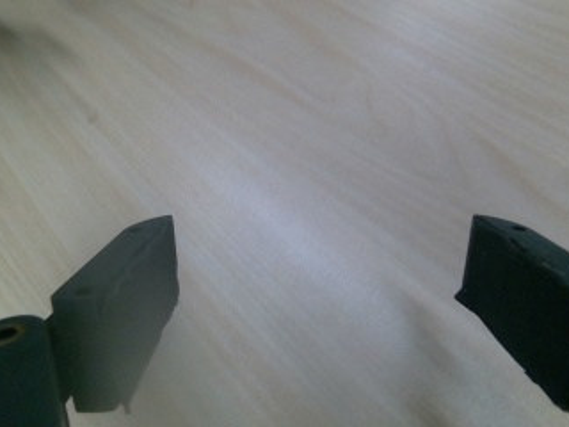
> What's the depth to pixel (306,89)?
Approx. 0.183 m
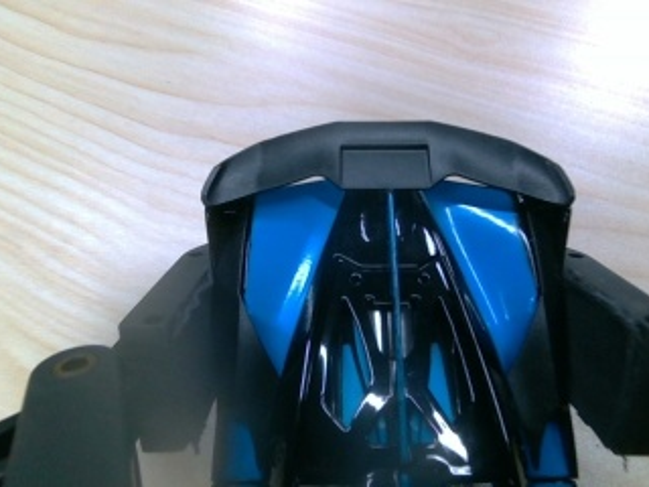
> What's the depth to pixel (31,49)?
Approx. 0.172 m
